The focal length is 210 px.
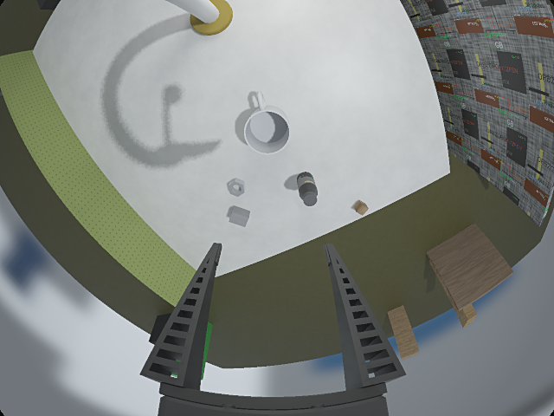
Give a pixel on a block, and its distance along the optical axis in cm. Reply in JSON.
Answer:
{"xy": [239, 216], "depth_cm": 55.6}

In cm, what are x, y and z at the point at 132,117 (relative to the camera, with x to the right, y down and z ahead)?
(-36.9, -23.2, 42.5)

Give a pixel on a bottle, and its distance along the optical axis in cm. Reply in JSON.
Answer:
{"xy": [307, 188], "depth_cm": 45.5}

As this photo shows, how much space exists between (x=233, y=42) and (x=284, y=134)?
23.9 cm

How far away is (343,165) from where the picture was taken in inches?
19.96

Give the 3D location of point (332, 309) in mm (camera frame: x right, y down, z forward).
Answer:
(735, 1340, 2526)

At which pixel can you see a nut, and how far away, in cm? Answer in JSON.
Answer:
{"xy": [235, 191], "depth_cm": 53.9}

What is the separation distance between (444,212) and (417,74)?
6.136 feet

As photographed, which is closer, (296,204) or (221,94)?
(221,94)

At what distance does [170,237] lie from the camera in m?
0.649

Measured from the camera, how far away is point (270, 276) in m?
2.102

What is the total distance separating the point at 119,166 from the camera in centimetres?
50.0

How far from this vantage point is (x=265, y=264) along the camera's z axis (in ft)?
6.544

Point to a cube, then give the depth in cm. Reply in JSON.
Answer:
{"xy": [361, 207], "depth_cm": 54.4}

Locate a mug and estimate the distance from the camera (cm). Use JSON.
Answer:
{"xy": [267, 128], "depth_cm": 45.4}

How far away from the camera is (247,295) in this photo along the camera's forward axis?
2318 mm

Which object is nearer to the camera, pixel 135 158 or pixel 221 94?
pixel 221 94

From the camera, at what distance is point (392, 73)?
0.369 meters

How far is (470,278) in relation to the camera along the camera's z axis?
1.386m

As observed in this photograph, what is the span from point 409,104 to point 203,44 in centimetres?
49.1

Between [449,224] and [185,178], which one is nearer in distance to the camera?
[185,178]

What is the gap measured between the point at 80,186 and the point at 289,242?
0.657m
